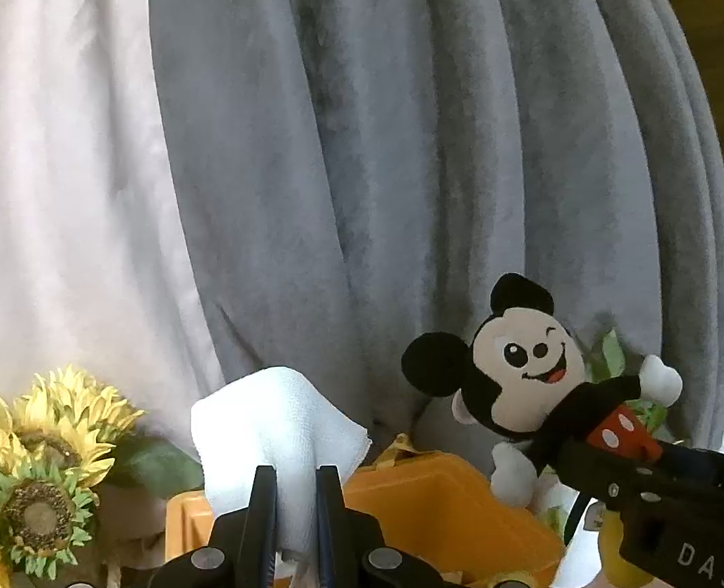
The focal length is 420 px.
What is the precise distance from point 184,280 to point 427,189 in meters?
0.273

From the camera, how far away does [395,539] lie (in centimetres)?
38.7

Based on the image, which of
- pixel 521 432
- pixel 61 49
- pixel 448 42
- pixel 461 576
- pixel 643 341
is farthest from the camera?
pixel 643 341

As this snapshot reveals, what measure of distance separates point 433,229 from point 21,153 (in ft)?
1.389

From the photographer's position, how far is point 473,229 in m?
0.387

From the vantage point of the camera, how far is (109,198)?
0.301 meters

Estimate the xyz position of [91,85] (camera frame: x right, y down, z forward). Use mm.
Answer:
(-221, -198, 281)

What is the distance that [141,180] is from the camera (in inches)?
14.38

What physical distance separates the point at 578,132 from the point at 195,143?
1.325 feet

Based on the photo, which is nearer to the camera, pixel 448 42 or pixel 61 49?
pixel 61 49

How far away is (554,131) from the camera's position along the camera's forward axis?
0.426 meters

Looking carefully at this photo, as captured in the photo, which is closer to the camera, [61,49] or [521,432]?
[521,432]

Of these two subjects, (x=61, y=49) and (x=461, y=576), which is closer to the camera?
(x=61, y=49)

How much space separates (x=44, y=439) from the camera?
22.6 centimetres

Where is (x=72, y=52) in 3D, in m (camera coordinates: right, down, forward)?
(-0.236, -0.233, 0.262)

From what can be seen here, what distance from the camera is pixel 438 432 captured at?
436 mm

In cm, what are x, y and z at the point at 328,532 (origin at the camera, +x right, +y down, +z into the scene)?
(-0.6, 5.1, 7.9)

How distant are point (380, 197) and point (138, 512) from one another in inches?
15.83

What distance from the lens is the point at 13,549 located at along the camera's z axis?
5.22 inches

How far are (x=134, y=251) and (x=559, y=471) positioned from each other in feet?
1.135

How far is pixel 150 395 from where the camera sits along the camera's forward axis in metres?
0.340

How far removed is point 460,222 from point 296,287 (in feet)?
0.575

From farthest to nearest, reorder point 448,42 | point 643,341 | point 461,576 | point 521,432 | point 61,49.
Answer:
point 643,341
point 448,42
point 461,576
point 61,49
point 521,432
